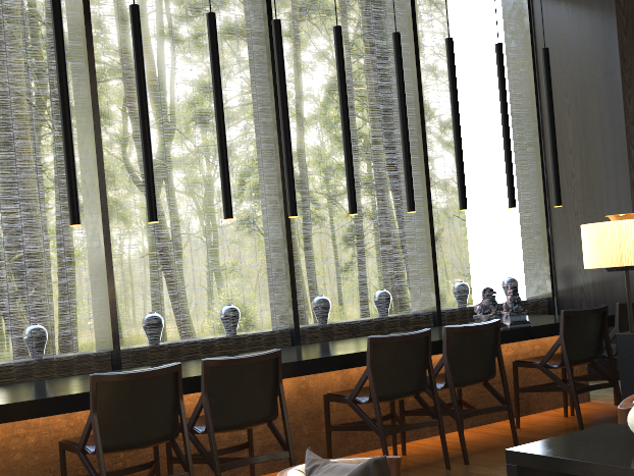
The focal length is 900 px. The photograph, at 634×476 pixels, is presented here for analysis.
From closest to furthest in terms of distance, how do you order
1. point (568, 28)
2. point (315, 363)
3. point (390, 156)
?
point (315, 363)
point (390, 156)
point (568, 28)

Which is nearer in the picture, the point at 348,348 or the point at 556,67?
the point at 348,348

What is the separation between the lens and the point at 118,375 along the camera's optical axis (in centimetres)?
415

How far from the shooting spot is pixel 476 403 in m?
6.49

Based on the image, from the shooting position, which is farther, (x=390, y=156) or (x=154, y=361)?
(x=390, y=156)

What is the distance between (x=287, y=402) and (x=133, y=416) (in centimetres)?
153

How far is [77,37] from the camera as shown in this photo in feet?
20.9

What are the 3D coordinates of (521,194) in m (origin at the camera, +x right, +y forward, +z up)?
(2.05, 9.06, 0.43)

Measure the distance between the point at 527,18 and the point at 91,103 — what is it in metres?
4.60

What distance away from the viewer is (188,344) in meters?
6.65

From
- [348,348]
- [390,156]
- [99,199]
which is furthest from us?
[390,156]

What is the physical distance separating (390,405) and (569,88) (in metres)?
4.27

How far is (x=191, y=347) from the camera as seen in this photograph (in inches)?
262

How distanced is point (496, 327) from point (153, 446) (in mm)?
2242

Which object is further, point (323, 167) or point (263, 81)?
point (323, 167)

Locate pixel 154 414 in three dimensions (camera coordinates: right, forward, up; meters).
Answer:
(-0.78, 4.32, -0.85)

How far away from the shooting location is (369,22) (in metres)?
24.6

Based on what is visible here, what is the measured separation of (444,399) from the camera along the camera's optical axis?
6.33 metres

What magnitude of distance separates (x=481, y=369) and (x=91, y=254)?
2896mm

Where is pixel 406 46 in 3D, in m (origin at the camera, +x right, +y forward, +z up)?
(0.79, 8.07, 1.69)

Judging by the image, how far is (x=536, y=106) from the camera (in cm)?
886

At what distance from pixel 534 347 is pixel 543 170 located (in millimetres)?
2537

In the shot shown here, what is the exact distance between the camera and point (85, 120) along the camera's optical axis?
6450 millimetres
